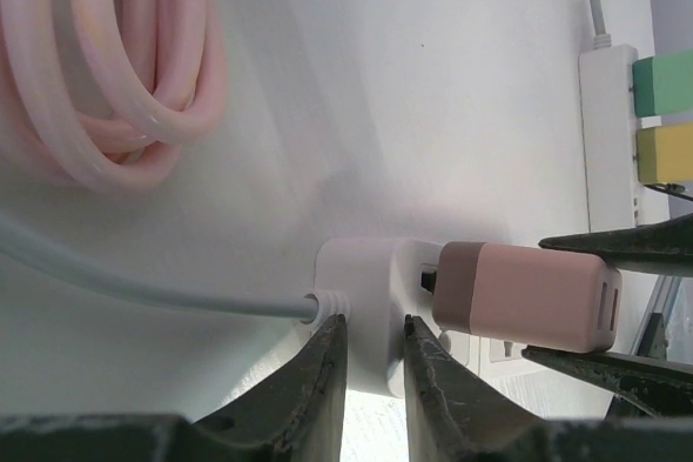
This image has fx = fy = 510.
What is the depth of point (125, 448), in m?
0.03
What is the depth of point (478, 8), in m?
0.24
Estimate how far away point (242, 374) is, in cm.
14.0
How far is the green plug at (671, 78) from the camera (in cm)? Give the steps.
Physical span ≈ 3.9 cm
Edges: (667, 55), (678, 112)
Span in pixels = √((678 - 667)² + (112 - 55)²) = 58 px
Depth = focal length × physical span / span in pixels = 510 × 3.9 / 58 = 34.3 cm
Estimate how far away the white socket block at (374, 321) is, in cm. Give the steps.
Physical span ≈ 4.4 cm
Edges: (370, 391), (379, 239)
Span in pixels = √((379 - 370)² + (391 - 239)²) = 152 px
Depth = focal length × physical span / span in pixels = 510 × 4.4 / 152 = 14.8 cm
